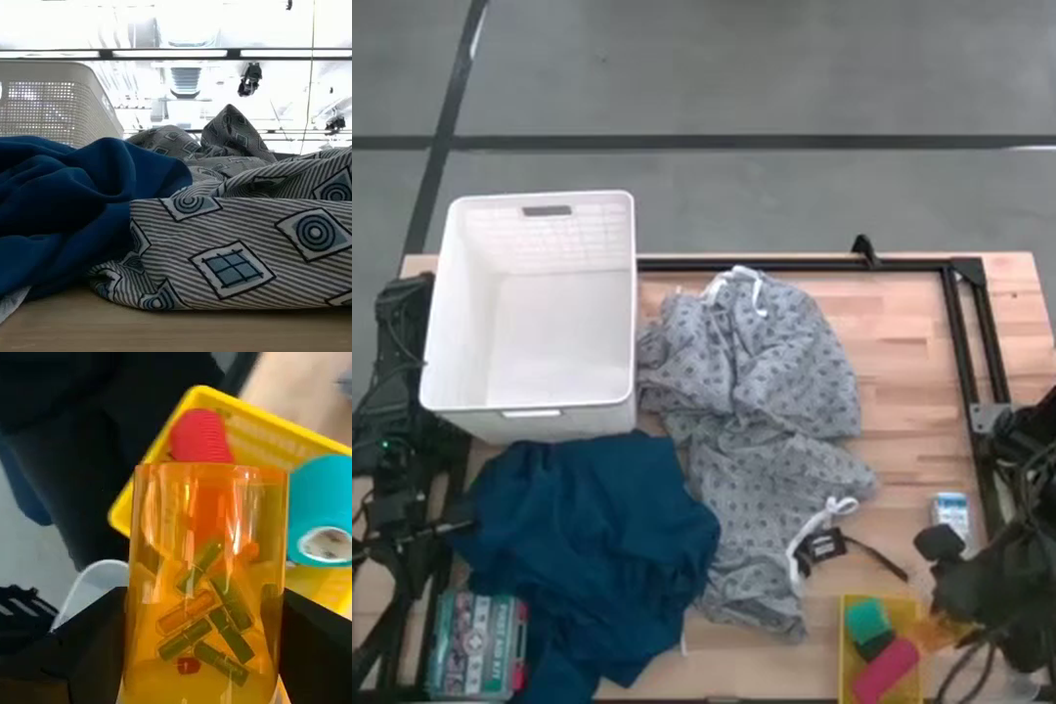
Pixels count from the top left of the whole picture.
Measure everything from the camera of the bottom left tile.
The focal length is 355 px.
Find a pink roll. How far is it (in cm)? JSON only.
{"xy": [200, 433], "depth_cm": 21.9}
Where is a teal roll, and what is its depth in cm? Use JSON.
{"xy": [330, 515], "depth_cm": 17.6}
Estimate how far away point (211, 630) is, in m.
0.081
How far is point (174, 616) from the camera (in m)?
0.082
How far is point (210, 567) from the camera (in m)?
0.081
